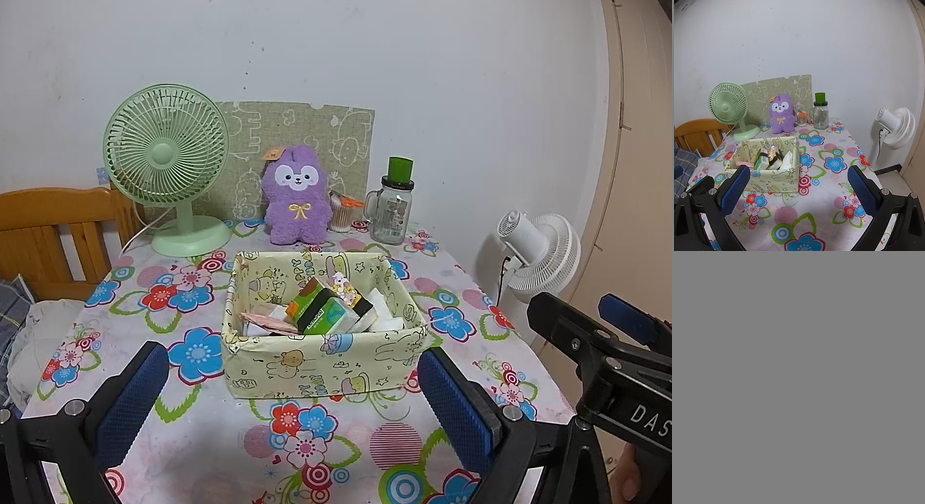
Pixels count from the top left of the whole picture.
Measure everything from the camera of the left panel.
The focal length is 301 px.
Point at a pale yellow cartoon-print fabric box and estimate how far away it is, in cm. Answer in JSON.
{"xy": [313, 369], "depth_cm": 26.9}
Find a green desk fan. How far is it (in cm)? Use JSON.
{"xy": [167, 162], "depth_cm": 42.8}
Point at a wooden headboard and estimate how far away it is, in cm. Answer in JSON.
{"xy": [36, 230], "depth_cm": 63.8}
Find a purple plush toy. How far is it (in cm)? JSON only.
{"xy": [297, 199], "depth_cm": 59.6}
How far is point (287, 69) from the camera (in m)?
0.569
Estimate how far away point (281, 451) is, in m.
0.245
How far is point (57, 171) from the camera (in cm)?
59.6
